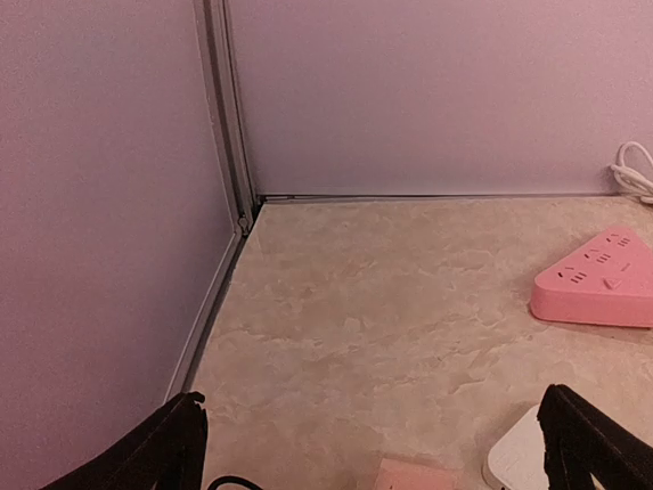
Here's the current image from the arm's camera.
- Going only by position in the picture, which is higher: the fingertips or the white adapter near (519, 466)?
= the fingertips
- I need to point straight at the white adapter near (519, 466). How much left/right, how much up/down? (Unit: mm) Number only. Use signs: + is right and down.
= (+86, +122)
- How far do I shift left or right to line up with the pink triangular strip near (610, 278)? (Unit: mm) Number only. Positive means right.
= +193
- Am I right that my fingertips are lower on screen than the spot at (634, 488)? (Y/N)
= N
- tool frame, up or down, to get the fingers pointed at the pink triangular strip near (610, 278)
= down
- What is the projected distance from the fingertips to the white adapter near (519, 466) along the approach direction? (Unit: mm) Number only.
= 43
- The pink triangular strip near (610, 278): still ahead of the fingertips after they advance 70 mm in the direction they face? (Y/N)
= Y
